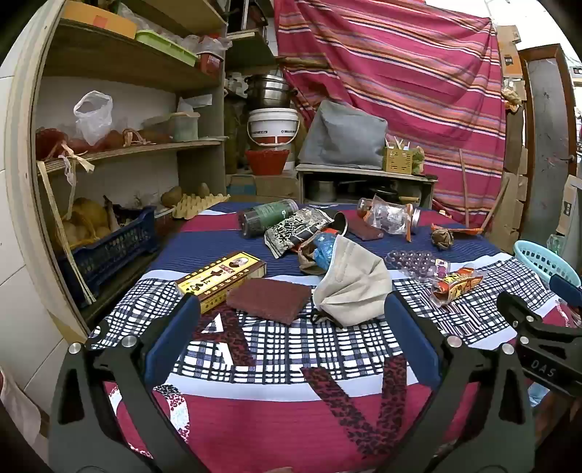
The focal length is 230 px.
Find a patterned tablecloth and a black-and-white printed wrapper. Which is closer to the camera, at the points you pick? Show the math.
Patterned tablecloth: pixel (276, 349), depth: about 19.6 cm
Black-and-white printed wrapper: pixel (295, 229), depth: about 37.9 cm
Depths: 19.6 < 37.9
Answer: patterned tablecloth
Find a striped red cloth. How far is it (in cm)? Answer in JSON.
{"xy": [393, 84], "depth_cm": 115.0}
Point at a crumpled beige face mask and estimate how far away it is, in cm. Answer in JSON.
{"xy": [355, 287], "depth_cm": 21.7}
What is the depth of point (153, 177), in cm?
81.6
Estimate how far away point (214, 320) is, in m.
0.230
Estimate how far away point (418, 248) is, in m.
0.382
